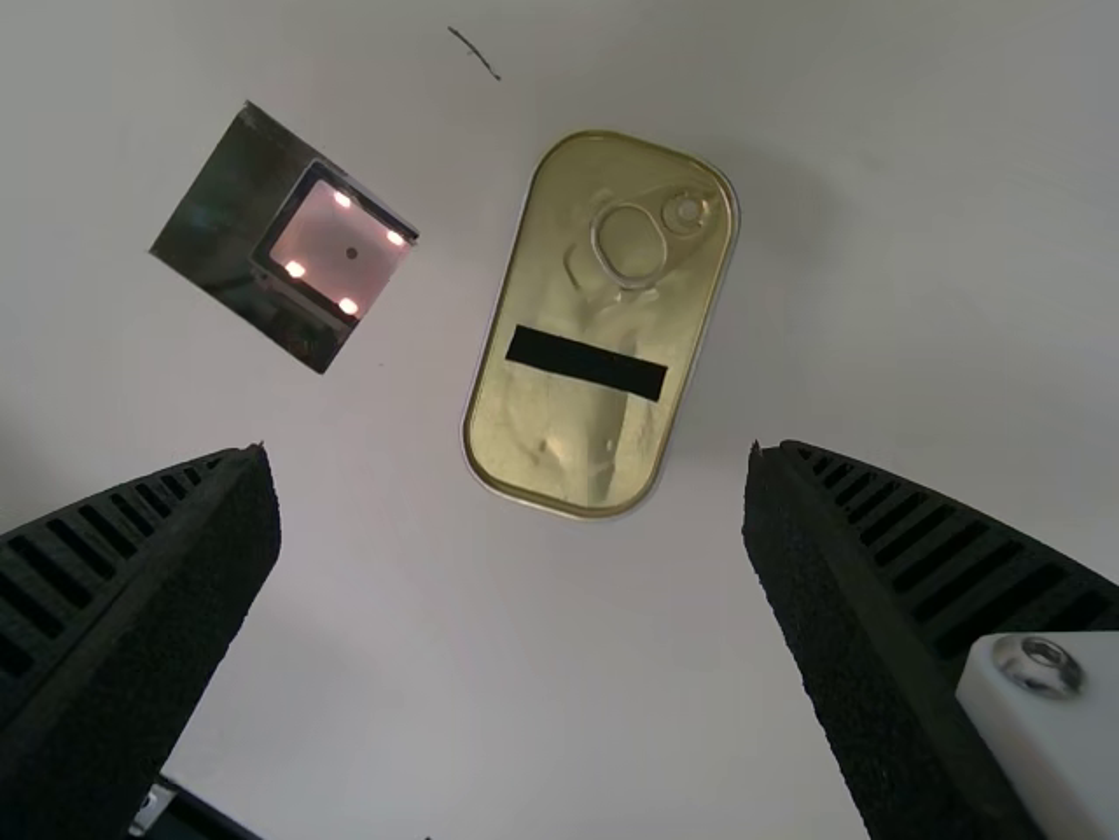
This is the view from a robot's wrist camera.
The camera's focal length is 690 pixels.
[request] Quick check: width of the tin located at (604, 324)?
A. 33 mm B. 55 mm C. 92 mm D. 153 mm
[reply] B.
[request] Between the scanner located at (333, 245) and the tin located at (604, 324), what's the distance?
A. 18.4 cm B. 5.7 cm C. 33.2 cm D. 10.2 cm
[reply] D.
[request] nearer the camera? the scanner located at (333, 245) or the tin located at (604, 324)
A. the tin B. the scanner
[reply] A.
